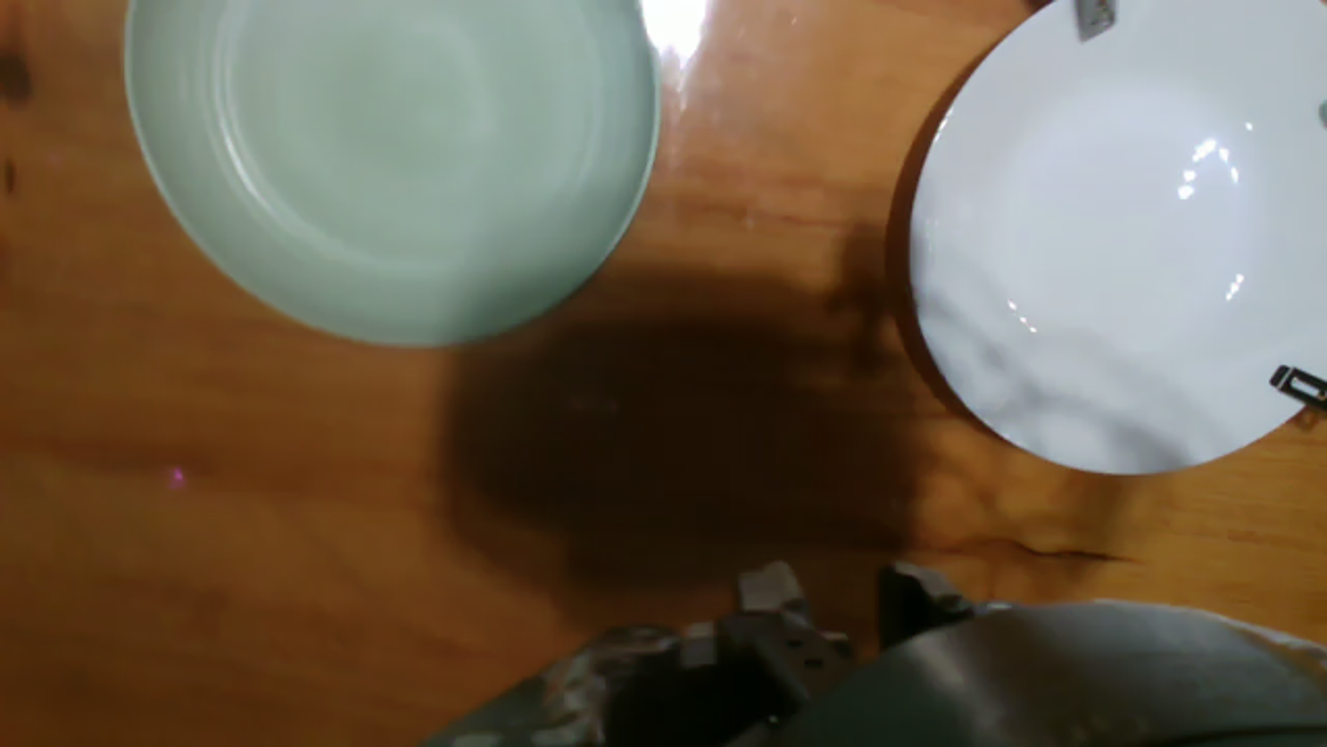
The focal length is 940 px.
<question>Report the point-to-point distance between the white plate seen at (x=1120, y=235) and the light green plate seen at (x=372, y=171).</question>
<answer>0.318 meters</answer>
